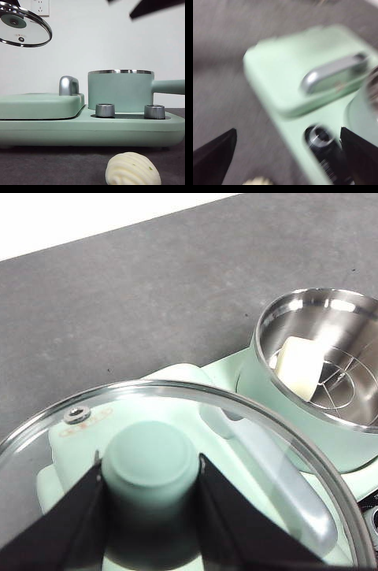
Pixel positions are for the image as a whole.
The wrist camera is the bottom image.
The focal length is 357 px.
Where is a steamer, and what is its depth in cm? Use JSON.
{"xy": [264, 378], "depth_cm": 30.2}
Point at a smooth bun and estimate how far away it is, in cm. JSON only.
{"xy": [299, 368], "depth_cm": 31.9}
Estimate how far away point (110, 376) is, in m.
0.455
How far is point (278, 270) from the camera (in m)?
0.587
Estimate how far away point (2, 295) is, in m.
0.535
